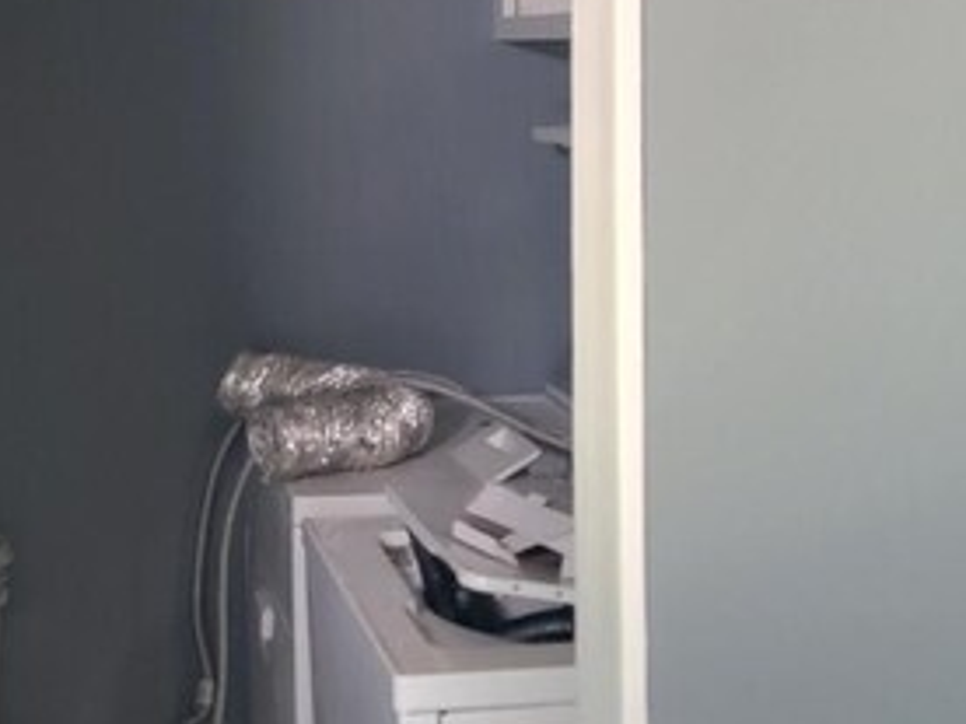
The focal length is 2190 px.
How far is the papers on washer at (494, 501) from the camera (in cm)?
256.1
